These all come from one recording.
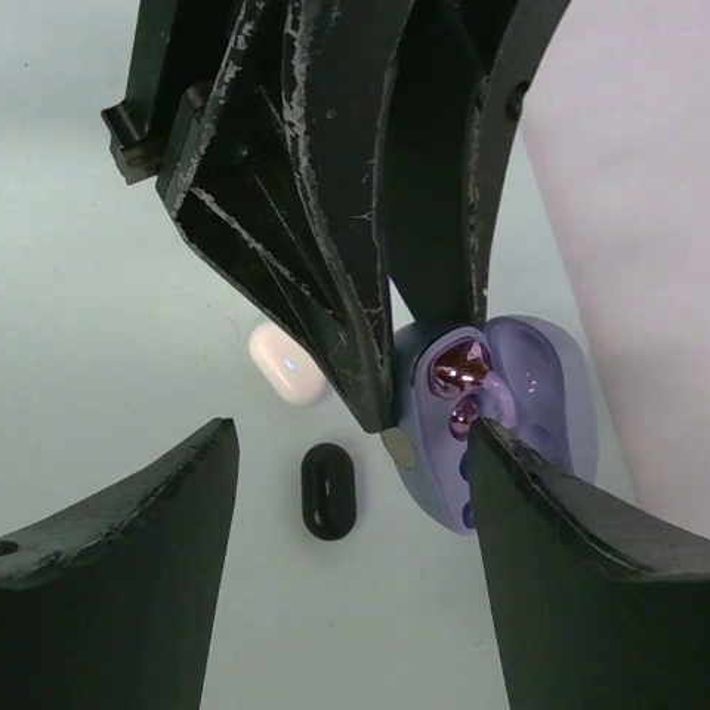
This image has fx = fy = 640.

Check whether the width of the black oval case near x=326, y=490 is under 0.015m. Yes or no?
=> no
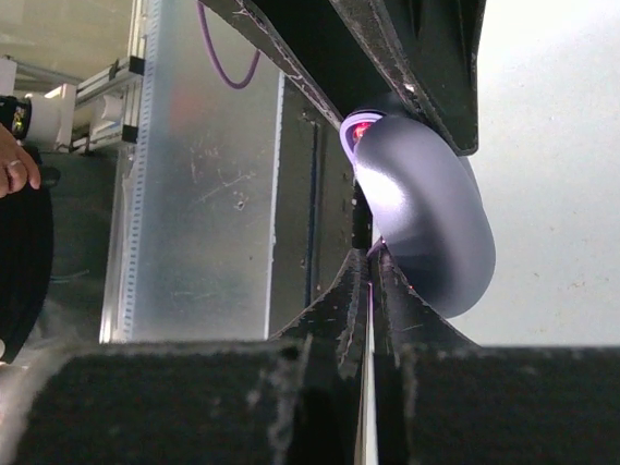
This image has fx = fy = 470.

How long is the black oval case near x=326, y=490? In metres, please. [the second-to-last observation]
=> approximately 0.066m
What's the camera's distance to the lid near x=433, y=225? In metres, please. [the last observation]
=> approximately 0.115m
